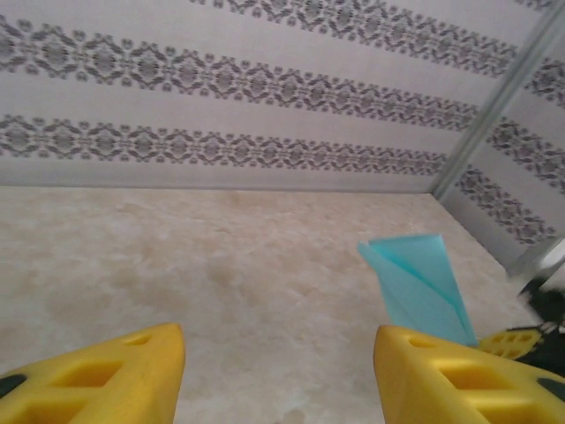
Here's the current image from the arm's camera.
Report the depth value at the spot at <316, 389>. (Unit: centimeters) 42.1 cm
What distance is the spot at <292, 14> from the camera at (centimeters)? 54.3 cm
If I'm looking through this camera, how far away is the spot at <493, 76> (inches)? 30.3 in
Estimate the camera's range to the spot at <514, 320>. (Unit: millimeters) 623 mm
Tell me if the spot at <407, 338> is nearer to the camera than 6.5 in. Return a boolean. True
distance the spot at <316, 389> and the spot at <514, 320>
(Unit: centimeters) 43.3 cm
